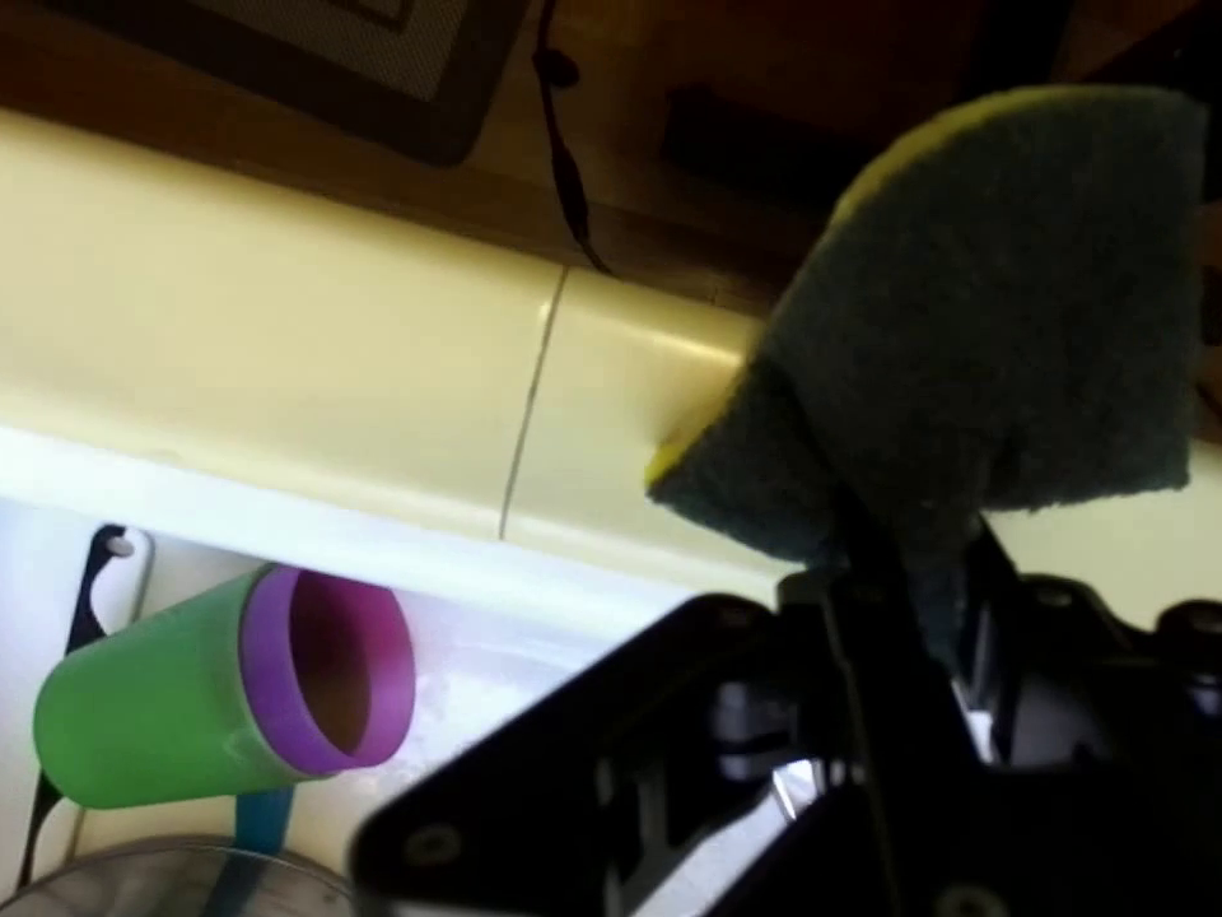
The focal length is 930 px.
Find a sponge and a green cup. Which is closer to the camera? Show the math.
Sponge: at (1007, 293), depth ~ 12.4 cm
Green cup: at (153, 702), depth ~ 29.7 cm
Depths: 12.4 < 29.7
Closer: sponge
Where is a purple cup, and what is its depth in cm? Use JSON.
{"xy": [385, 662], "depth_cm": 35.3}
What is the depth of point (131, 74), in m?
1.028
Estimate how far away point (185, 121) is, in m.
1.036
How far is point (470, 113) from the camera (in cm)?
105.2
